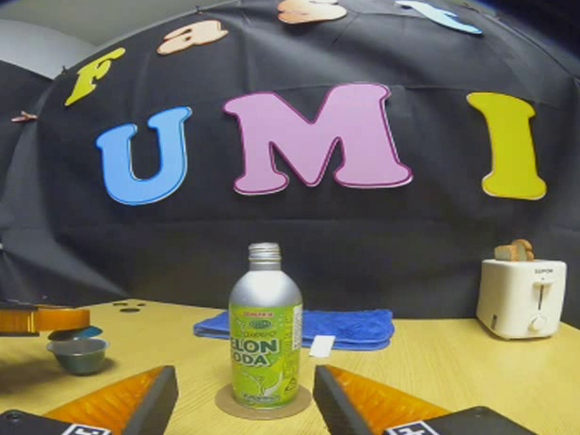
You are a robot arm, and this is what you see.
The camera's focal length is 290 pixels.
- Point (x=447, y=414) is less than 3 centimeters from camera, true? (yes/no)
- no
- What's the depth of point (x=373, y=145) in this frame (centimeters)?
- The camera is 61.0 centimeters from point (x=373, y=145).
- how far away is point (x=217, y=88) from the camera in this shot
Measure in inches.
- Somewhere near 27.0 inches.
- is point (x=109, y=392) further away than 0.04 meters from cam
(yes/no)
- yes
